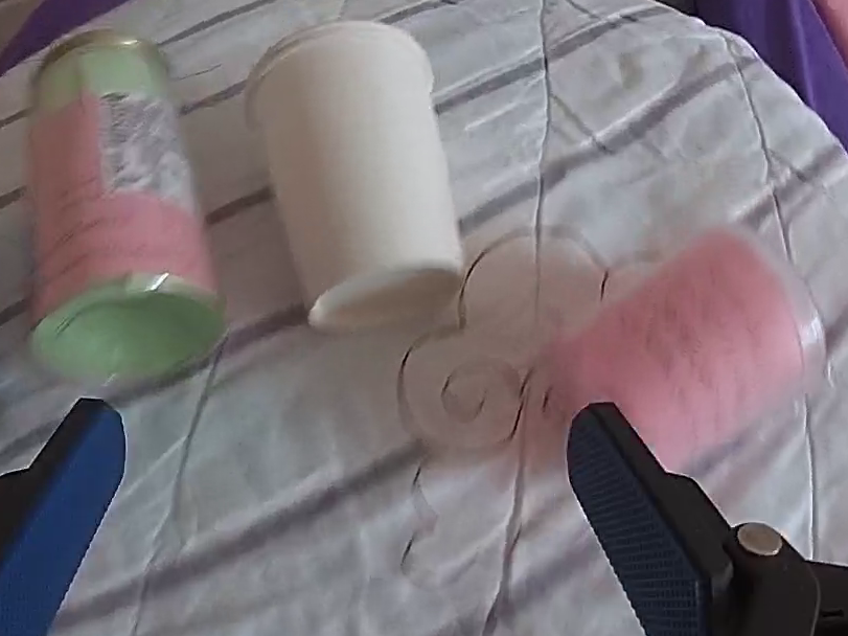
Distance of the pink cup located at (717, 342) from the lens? 152 millimeters.
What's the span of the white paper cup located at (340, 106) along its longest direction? 109 millimeters.
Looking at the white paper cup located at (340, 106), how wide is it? 60 millimeters.
